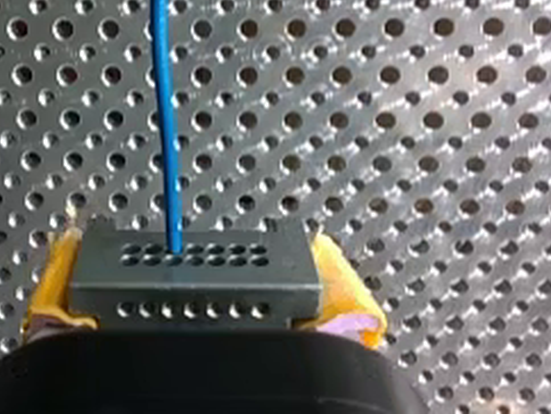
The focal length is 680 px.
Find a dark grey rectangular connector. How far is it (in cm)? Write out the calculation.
Location: (240, 280)
Opposite edges: (74, 273), (317, 276)
Apparent size = √((317 - 74)² + (276 - 273)²) = 243 px
Real size ≈ 3.9 cm
Depth = focal length · real size / apparent size = 680 · 3.9 / 243 = 10.9 cm
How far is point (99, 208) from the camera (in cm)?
32.5
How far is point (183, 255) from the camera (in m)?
0.11
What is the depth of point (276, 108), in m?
0.30
